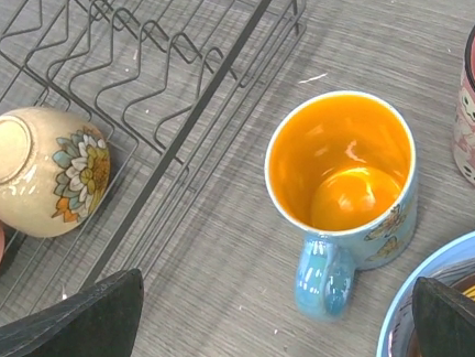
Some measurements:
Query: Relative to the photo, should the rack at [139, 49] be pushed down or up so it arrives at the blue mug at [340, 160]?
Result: down
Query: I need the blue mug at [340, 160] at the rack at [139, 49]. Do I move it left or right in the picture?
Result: left
